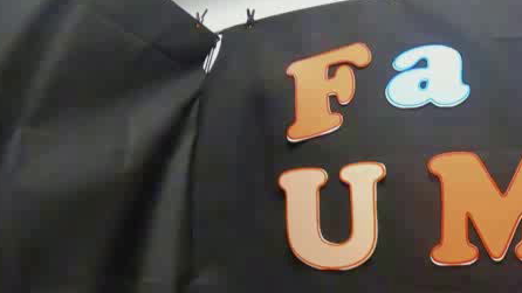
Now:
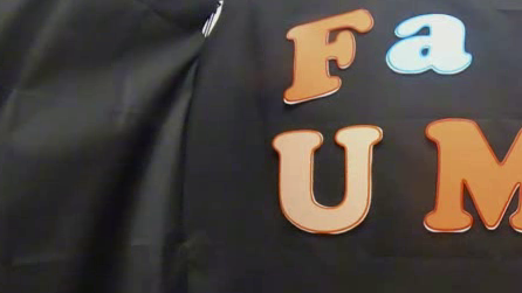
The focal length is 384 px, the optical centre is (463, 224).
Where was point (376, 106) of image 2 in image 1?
[378, 142]
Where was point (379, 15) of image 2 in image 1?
[377, 48]
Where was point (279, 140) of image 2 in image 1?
[284, 178]
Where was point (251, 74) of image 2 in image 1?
[253, 111]
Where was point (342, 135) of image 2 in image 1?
[346, 173]
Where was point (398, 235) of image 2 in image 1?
[406, 269]
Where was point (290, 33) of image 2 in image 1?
[290, 69]
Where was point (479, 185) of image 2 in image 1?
[483, 216]
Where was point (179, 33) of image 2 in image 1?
[179, 69]
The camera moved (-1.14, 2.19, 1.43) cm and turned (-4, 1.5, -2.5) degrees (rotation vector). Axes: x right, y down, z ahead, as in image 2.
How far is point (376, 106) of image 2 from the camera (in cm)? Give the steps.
Same point in image 1: (378, 142)
Lens distortion: too large to triangulate
Depth ≈ 87.4 cm
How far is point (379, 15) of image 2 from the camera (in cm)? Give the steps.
Same point in image 1: (377, 48)
Lens distortion: too large to triangulate
Depth ≈ 89.5 cm
